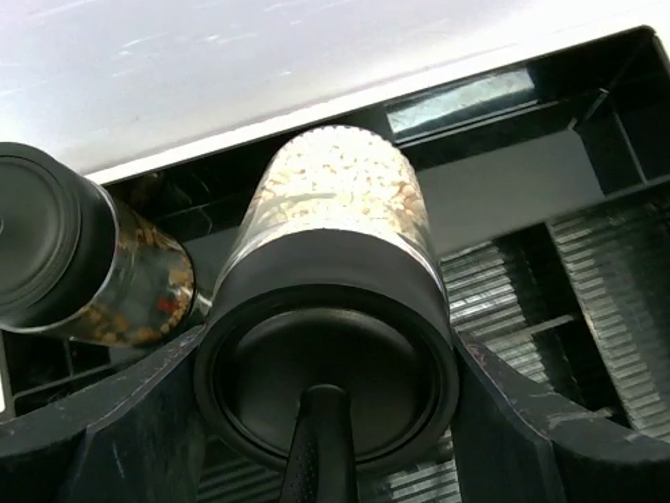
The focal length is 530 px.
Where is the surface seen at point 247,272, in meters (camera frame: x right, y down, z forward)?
(-0.019, 0.005, 0.119)

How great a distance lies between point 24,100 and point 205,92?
8.1 cm

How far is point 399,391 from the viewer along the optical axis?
0.12 meters

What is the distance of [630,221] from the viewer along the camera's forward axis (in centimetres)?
25.9

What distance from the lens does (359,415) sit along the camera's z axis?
0.12 metres

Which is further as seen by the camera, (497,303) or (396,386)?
(497,303)

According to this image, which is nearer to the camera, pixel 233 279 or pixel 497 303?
pixel 233 279

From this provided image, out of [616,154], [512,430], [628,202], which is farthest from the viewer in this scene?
[616,154]

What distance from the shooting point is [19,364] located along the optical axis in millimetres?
236

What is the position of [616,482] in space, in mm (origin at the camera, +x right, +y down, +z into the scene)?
(27, 22, 49)

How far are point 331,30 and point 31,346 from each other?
0.20 metres

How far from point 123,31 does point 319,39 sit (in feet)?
0.29

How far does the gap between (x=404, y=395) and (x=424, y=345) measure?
0.01m

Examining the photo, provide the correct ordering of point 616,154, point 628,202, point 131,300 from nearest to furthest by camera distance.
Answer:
point 131,300
point 628,202
point 616,154

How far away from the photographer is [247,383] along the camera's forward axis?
0.12 metres

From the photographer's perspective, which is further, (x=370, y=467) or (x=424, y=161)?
(x=424, y=161)

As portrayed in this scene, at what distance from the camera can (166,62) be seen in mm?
249

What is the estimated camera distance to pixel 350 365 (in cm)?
11.2

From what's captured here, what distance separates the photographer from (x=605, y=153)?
0.916ft

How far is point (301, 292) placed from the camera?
107 mm

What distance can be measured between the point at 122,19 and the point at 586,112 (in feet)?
0.76

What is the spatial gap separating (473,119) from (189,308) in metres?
0.18

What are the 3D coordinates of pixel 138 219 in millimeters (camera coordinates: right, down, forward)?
(-84, -13, 230)
